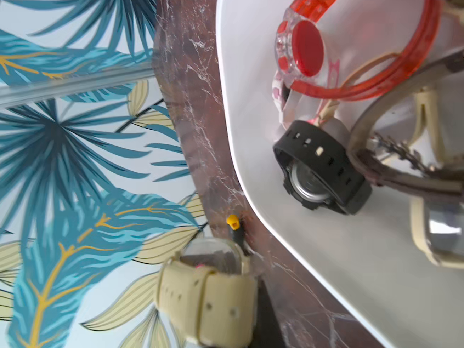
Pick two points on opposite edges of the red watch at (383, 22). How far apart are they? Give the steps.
True span ≈ 7.0 cm
Edges: (282, 22), (439, 22)
Span in pixels = 439 − 282 = 157 px
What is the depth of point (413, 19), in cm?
11.6
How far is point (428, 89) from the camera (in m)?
0.115
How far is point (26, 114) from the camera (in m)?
0.586
